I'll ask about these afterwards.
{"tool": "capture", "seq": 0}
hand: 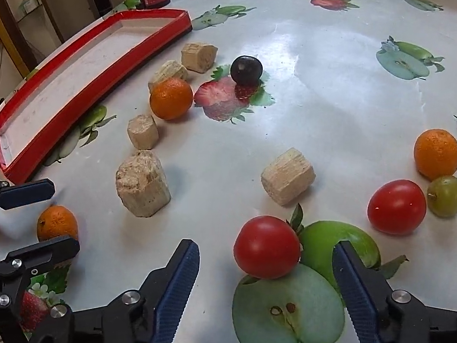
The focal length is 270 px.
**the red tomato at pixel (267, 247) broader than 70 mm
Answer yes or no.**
no

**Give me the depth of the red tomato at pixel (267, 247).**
121 mm

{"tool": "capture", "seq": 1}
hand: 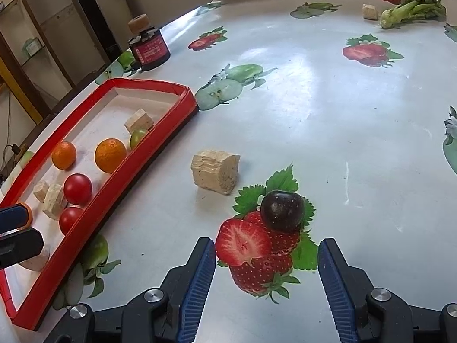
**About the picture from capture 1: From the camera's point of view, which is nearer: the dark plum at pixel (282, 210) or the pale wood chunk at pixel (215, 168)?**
the dark plum

